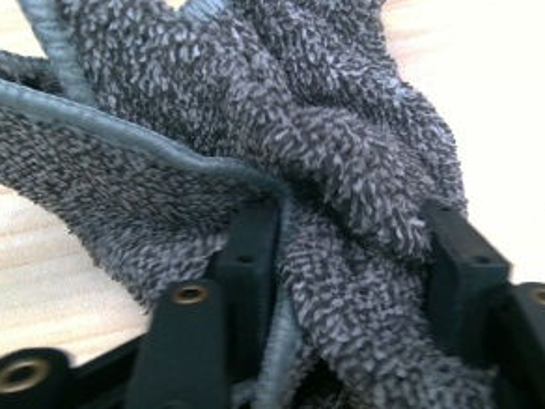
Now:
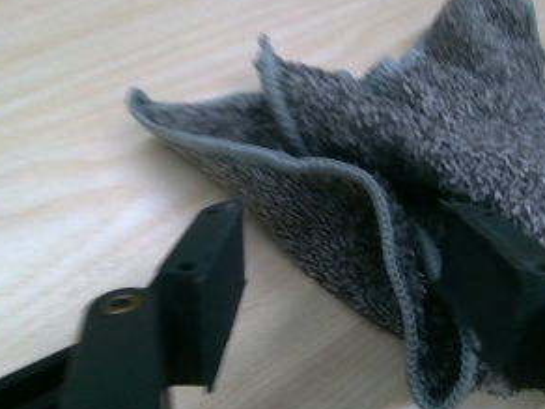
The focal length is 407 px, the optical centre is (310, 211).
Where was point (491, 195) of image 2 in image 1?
moved
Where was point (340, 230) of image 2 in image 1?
moved
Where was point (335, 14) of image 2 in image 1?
out of view
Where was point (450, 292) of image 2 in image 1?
on the gripper
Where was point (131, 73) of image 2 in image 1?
out of view
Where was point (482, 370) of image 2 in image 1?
on the gripper
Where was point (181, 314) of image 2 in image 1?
on the gripper
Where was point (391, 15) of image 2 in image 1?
out of view
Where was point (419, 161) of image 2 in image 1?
moved
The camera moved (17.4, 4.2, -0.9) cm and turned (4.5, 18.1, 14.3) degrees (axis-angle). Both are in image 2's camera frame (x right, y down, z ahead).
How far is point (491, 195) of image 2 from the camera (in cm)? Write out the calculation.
Same point in image 1: it moved, so can't triangulate
Estimated depth ≈ 9.8 cm
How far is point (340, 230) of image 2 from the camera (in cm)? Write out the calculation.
Same point in image 1: it moved, so can't triangulate
Estimated depth ≈ 12.1 cm
